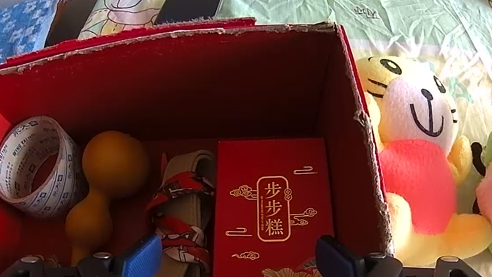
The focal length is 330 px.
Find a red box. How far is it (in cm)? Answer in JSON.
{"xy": [272, 214], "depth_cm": 21.8}
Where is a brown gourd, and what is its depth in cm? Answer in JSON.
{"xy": [116, 162], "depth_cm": 23.5}
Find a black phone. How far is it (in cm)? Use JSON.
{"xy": [178, 7], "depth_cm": 36.8}
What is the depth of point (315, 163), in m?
0.231
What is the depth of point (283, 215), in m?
0.217
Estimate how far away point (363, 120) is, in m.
0.149
